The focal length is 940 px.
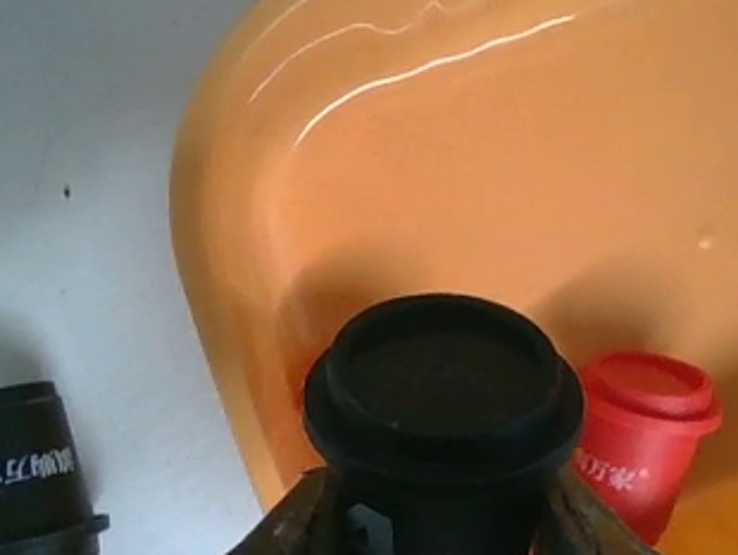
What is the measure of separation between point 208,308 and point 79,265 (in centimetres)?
7.4

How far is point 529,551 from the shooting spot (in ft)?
0.418

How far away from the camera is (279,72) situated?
186mm

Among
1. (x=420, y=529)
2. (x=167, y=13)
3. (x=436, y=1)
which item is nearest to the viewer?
(x=420, y=529)

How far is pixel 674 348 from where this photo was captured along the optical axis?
24.1 centimetres

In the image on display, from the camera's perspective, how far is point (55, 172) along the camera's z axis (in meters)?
0.230

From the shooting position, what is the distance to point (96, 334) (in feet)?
0.767

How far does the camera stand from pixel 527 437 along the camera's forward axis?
0.117m

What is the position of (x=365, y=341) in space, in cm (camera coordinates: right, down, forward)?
(-0.1, 1.0, 14.0)

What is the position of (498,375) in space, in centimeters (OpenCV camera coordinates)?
(1.8, 1.4, 13.1)

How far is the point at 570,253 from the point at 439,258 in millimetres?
34

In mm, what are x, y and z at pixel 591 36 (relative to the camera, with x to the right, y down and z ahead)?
(55, -59, 233)

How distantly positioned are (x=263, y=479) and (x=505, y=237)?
0.095 metres

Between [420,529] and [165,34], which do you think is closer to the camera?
[420,529]

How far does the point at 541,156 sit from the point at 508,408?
126mm

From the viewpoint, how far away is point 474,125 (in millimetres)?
233

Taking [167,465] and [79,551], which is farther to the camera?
[167,465]

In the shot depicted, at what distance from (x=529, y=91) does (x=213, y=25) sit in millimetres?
79

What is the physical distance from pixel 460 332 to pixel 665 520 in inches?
4.43

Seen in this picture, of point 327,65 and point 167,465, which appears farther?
point 167,465

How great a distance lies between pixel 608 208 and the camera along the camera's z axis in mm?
237

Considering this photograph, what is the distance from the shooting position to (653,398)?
0.687ft

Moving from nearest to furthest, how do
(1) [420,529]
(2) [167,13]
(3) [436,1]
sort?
(1) [420,529] < (3) [436,1] < (2) [167,13]
